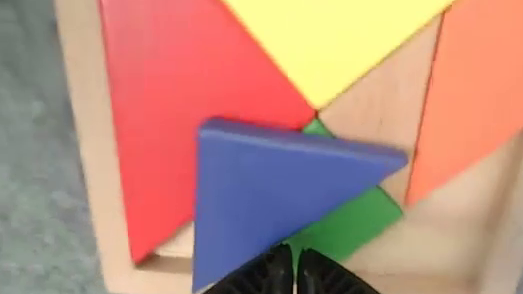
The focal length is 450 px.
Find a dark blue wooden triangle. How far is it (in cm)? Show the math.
Pixel: (269, 195)
Edges: (240, 122), (302, 228)
Size in pixels = √((302 - 240)² + (228 - 122)²) = 123 px
Actual size ≈ 3.4 cm
Distance from the camera = focal length · actual size / size in pixels = 450 · 3.4 / 123 = 12.4 cm
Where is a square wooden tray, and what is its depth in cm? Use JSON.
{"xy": [85, 149], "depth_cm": 11.9}
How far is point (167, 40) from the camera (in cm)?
10.6
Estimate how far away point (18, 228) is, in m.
0.142
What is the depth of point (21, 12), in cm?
11.3
